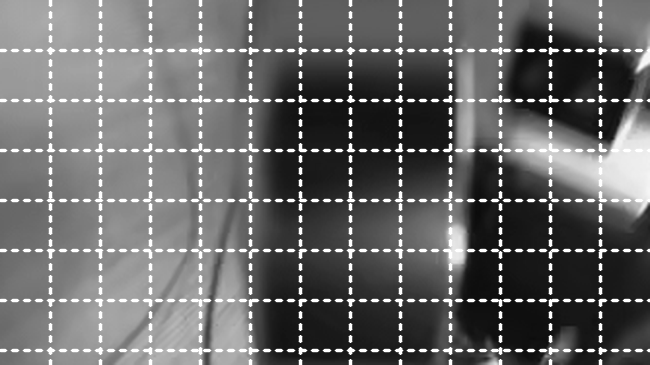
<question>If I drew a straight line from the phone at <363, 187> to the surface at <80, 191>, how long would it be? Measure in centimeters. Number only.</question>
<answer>25.3</answer>
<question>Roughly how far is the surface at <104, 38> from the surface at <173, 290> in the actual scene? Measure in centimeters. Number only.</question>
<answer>14.3</answer>
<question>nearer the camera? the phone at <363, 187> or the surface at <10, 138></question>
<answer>phone at <363, 187></answer>
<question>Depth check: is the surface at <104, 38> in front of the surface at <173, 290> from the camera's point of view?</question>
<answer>yes</answer>
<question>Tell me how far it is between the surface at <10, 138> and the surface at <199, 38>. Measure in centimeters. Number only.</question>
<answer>14.0</answer>
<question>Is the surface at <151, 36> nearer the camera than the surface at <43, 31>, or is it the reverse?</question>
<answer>surface at <43, 31></answer>
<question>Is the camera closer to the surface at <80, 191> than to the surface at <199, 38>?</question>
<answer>yes</answer>
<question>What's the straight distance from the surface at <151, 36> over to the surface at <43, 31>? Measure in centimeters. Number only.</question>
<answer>6.9</answer>
